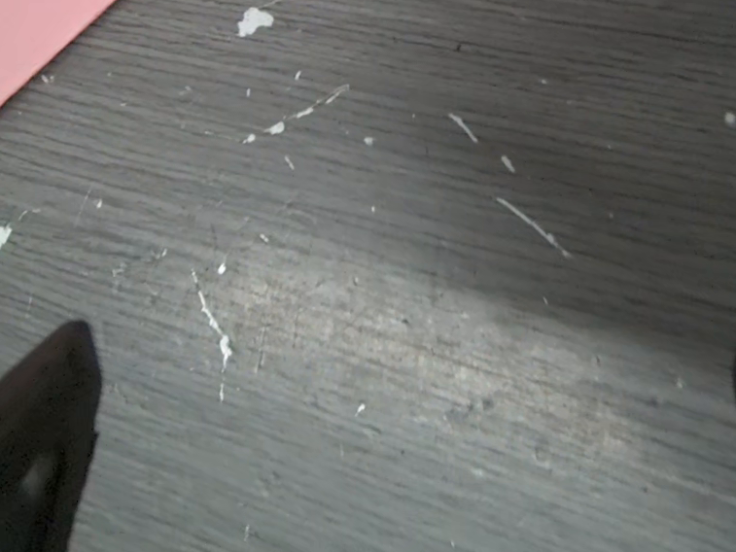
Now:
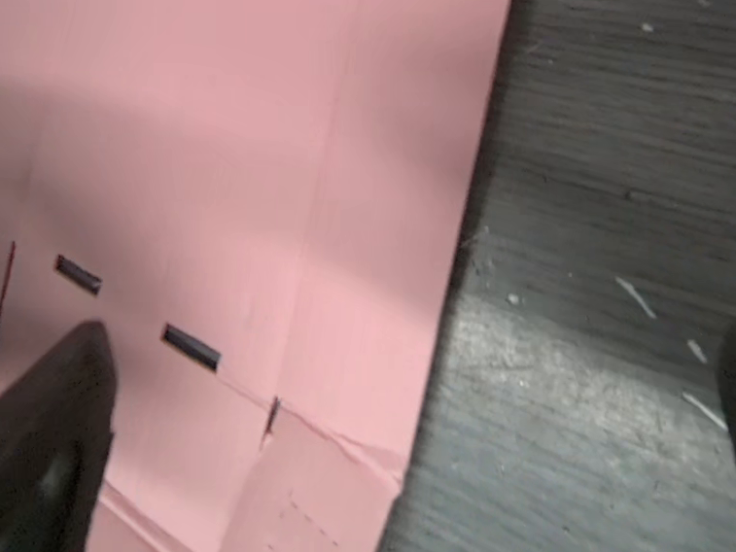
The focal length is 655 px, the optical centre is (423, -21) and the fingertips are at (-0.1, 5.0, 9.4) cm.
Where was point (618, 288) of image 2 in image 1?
[450, 121]
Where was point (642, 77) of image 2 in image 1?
out of view
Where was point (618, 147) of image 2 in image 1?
[453, 10]
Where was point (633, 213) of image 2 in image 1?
[462, 61]
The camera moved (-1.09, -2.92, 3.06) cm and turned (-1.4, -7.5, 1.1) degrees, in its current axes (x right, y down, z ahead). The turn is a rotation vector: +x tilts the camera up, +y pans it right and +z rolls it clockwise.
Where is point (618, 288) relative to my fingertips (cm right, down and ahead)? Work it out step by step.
Match in image 1: (450, 121)
Lens distortion: small
Without the rotation = (450, 121) rotated by (1.4, 7.5, -1.1) degrees = (539, 105)
Disparity in y = 105 - 288 = -183 px
Pixels from centre = 105 - (-21) = 126 px
Depth = (focal length × move down - pixels from centre × move ahead) / disparity = (655 × (-2.92) - 126 × 3.06) / (-183) = (-1912.6 - 385.56) / (-183) = -2298.16 / (-183) = 12.6 cm
Right of the camera ≈ 3.8 cm
Down from the camera ≈ 5.6 cm
Offset = (right, down, depth) - fingertips = (3.8, 5.6, 12.6) - (-0.1, 5.0, 9.4) = (3.9, 0.6, 3.2) cm
Between the fingers? no
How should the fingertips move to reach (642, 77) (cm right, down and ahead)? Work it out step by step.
Match in image 1: out of view, so can't triangulate
Estimated depth ≈ 13.4 cm
Right of the camera = (x - centre x) × depth / focal length = (642 - 423) × 13.4 / 655 = 4.5 cm
Down from the camera = (y - centre y) × depth / focal length = (77 - (-21)) × 13.4 / 655 = 2.0 cm
Offset = (right, down, depth) - fingertips = (4.5, 2.0, 13.4) - (-0.1, 5.0, 9.4) = (4.6, -3.0, 4.0) cm
Between the fingers? no
